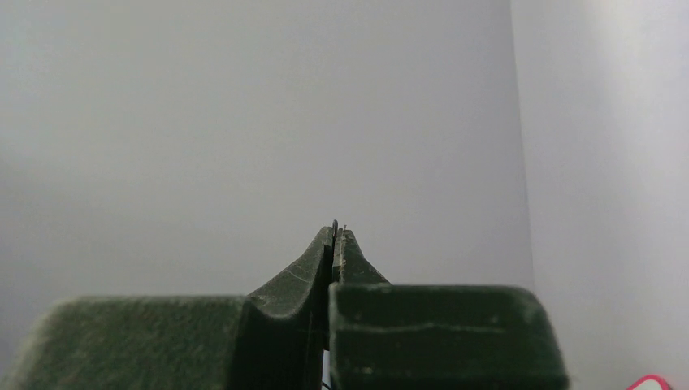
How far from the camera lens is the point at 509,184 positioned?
692mm

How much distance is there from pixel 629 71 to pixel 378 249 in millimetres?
497

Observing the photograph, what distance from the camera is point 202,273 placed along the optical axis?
2.461ft

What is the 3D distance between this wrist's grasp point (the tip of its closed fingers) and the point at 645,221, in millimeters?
434

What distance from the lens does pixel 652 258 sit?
0.410 metres

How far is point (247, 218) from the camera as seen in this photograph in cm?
71.4

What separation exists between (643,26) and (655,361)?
0.402 m

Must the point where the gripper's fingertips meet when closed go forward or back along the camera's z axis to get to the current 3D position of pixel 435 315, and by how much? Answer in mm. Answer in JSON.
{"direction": "back", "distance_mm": 117}

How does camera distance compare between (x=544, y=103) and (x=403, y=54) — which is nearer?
(x=544, y=103)

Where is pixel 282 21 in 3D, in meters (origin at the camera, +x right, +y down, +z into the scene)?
(-0.118, -0.297, 0.607)

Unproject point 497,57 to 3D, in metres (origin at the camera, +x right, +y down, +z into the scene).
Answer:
(0.261, -0.241, 0.622)

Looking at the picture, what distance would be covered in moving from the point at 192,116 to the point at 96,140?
0.196 m

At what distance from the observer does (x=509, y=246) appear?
73.2 cm

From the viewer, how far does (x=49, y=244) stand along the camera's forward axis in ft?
2.402

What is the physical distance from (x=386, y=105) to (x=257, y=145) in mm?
254

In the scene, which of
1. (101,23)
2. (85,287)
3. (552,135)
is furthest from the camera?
(85,287)

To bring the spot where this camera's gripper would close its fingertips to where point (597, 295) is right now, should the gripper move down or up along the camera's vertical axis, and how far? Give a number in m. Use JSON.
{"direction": "down", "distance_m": 0.137}

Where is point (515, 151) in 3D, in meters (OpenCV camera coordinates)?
(0.315, -0.080, 0.672)

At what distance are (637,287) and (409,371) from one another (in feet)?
1.830

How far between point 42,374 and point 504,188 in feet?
2.440

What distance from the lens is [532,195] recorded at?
2.207ft

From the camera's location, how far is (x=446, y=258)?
740mm

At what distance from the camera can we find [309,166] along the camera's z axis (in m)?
0.683

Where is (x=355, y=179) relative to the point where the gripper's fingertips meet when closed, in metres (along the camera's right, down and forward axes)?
(0.015, -0.046, 0.540)

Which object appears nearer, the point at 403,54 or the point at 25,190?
the point at 403,54

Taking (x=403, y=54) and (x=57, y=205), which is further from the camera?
(x=57, y=205)

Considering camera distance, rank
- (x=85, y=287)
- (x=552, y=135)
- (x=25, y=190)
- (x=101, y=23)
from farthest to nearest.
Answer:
(x=85, y=287) → (x=25, y=190) → (x=101, y=23) → (x=552, y=135)
